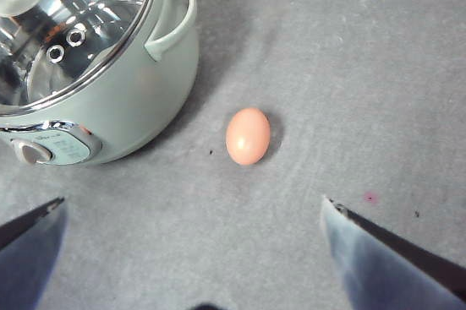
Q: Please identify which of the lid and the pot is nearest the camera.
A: The pot.
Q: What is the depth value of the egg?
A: 35.4 cm.
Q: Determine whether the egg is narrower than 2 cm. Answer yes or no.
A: No.
